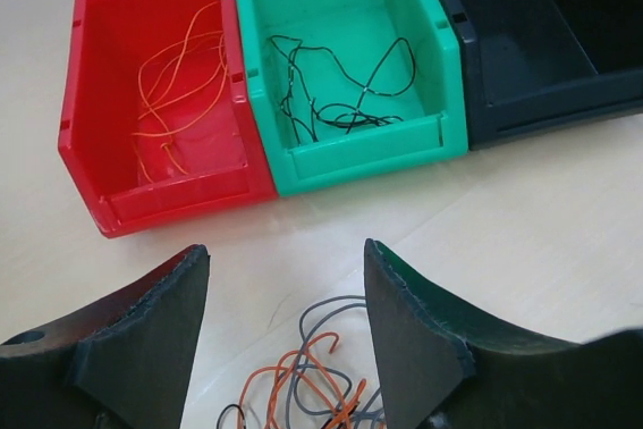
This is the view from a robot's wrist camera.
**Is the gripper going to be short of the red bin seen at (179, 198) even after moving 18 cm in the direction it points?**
No

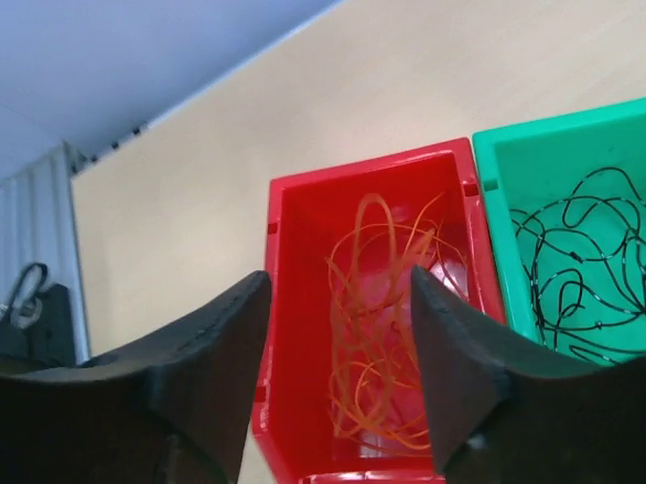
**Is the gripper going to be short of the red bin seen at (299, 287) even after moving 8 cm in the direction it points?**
No

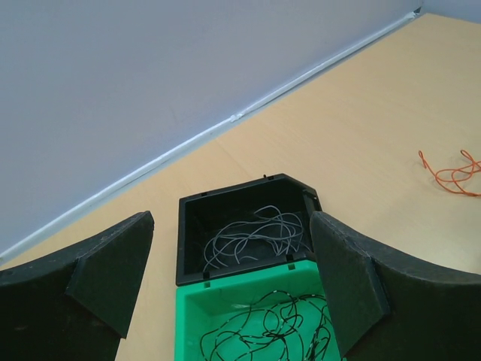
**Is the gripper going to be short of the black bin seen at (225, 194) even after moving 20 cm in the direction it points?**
No

